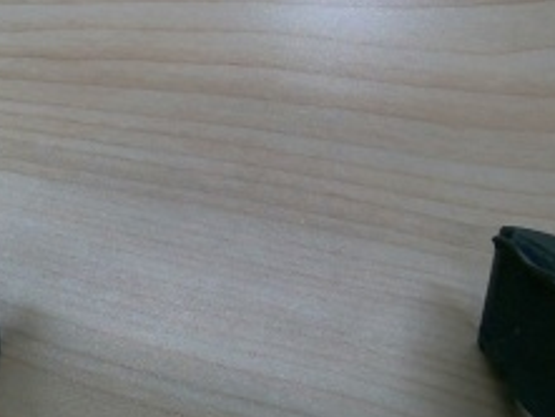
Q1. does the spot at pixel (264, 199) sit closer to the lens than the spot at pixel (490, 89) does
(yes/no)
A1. Yes.

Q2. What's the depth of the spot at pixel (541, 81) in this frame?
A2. About 5.4 in.

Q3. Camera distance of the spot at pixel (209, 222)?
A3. About 4.3 in.

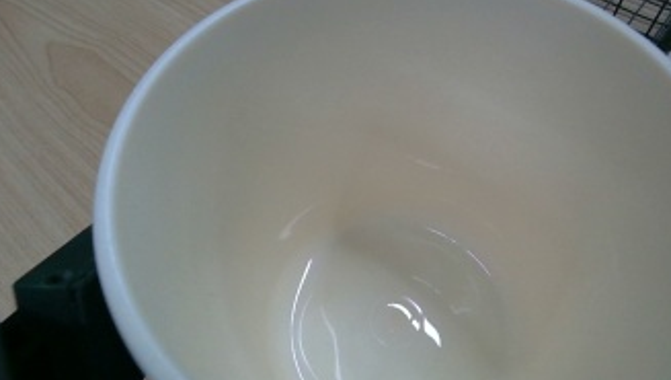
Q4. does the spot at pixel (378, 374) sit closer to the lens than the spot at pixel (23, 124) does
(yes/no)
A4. Yes.

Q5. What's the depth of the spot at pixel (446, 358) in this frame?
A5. About 4.4 in.

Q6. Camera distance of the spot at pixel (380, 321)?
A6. About 4.8 in.

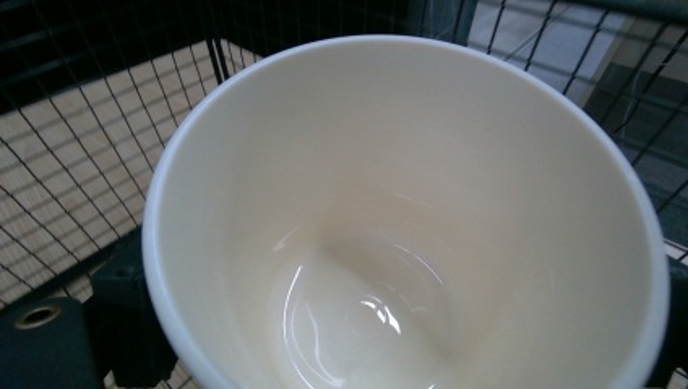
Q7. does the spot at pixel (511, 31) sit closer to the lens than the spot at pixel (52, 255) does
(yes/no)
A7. No.

